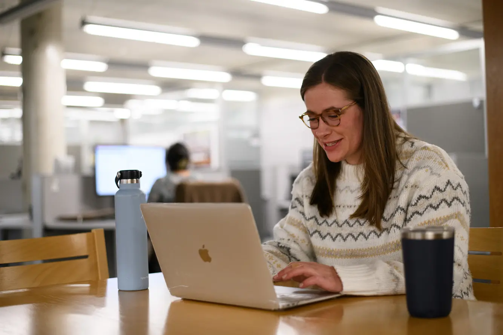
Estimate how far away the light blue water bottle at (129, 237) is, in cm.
106.3
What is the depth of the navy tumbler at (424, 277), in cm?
73.1
